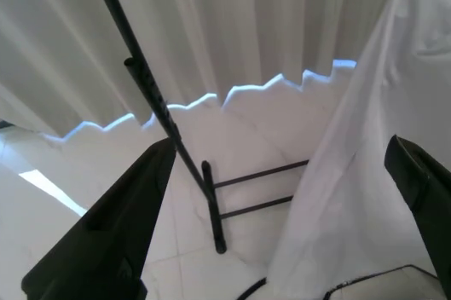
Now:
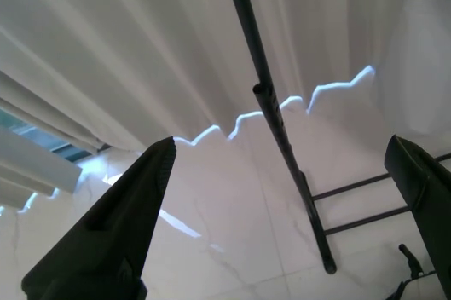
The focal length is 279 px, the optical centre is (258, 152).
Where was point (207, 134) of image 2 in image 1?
[122, 121]
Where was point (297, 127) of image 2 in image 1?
[210, 121]
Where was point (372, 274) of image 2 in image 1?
[258, 254]
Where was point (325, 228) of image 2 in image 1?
[221, 213]
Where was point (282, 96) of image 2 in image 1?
[200, 92]
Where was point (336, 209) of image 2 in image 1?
[234, 196]
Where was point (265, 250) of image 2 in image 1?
[164, 232]
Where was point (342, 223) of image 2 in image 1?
[237, 209]
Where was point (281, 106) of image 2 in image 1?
[198, 101]
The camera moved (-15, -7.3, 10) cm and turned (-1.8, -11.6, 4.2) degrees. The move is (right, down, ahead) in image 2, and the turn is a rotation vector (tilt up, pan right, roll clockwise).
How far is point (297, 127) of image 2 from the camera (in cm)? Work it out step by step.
In image 1: (210, 121)
Lens distortion: small
Corrected for the turn = (210, 121) rotated by (1.8, 11.6, -4.2) degrees = (264, 114)
Disparity in x = 264 - 297 = -33 px
Pixels from centre = 264 - 258 = 6 px
Depth = (focal length * move right - pixels from centre * move ahead) / disparity = (279 * (-15) - 6 * 10) / (-33) = (-4185 - 60) / (-33) = -4245 / (-33) = 128.6 cm
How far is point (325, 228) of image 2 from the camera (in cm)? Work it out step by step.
In image 1: (221, 213)
Lens distortion: small
Corrected for the turn = (221, 213) rotated by (1.8, 11.6, -4.2) degrees = (282, 204)
Disparity in x = 282 - 325 = -43 px
Pixels from centre = 282 - 258 = 24 px
Depth = (focal length * move right - pixels from centre * move ahead) / disparity = (279 * (-15) - 24 * 10) / (-43) = (-4185 - 240) / (-43) = -4425 / (-43) = 102.9 cm
